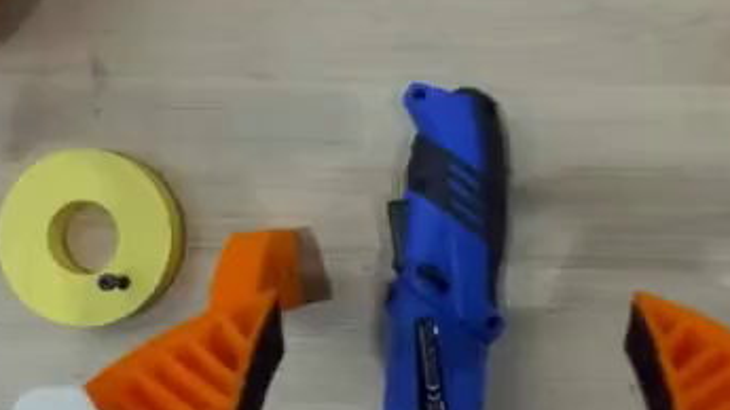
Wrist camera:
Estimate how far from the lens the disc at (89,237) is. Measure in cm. 40.8
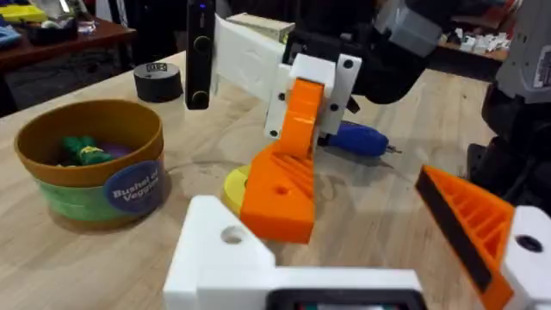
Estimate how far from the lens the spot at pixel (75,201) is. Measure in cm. 29.8
